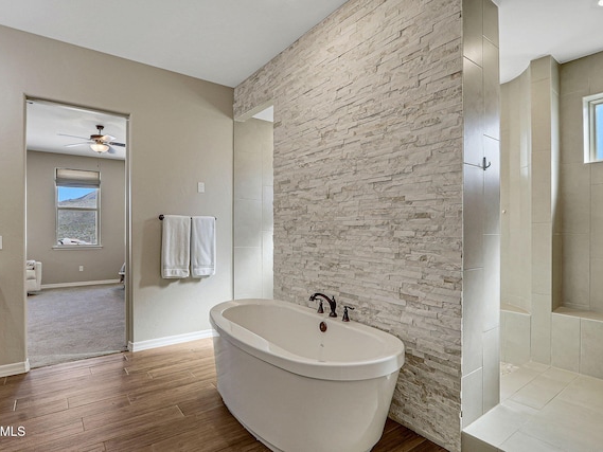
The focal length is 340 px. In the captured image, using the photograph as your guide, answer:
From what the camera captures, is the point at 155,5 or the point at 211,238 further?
the point at 211,238

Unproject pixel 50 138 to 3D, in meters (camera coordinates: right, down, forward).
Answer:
(-4.31, -1.51, 5.68)

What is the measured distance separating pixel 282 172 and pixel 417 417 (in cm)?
223

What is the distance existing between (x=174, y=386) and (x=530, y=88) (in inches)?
154

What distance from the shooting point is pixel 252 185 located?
4.21 meters

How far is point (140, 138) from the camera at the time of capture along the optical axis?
3.39m

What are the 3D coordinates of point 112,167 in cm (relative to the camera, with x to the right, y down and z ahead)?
(-415, -128, 732)

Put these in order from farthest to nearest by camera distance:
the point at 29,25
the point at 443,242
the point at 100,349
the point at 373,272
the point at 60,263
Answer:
1. the point at 60,263
2. the point at 100,349
3. the point at 29,25
4. the point at 373,272
5. the point at 443,242

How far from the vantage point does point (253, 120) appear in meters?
4.26

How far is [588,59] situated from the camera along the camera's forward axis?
294cm

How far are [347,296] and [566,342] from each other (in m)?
1.87

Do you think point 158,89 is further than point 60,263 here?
No

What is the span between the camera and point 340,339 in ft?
7.66

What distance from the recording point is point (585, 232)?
2.93m

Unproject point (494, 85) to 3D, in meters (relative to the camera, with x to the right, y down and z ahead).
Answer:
(1.18, -0.86, 2.12)

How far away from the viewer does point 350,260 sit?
250cm

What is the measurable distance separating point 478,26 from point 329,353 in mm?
2261

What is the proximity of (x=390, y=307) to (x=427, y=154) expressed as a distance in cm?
98

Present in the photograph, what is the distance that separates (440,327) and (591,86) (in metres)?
2.59

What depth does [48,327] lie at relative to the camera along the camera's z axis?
3.98m

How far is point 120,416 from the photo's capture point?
2.16 meters

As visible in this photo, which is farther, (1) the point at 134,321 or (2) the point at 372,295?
(1) the point at 134,321

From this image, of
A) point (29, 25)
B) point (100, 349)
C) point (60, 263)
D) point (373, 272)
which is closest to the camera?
point (373, 272)
